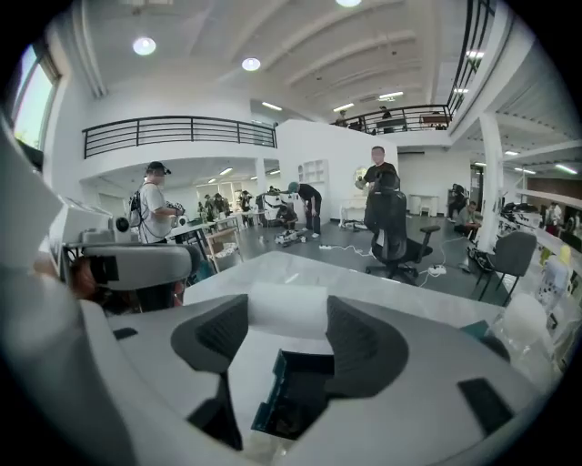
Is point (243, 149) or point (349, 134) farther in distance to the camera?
point (243, 149)

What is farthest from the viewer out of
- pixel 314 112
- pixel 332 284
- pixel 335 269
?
pixel 314 112

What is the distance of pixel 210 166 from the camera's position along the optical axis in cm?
404.4

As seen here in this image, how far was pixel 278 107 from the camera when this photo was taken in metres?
4.530

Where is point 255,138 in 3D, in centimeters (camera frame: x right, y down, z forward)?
(-124.6, -325.1, 428.3)

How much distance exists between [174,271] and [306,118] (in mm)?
7858

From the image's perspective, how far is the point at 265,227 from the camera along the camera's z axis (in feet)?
14.006

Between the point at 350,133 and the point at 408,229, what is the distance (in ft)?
9.516

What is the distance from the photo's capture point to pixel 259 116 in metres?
4.507

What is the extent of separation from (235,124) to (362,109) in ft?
19.400

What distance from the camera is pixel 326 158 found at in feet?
11.928

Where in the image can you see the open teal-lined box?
[296, 396]

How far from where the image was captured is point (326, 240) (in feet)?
9.020

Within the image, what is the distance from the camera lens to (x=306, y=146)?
12.894 ft

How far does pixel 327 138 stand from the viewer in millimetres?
3443

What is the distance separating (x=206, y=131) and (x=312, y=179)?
3550 millimetres

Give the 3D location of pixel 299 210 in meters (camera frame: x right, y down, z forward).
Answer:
(0.312, -0.630, 4.428)

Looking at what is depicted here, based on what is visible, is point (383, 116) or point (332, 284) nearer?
point (332, 284)
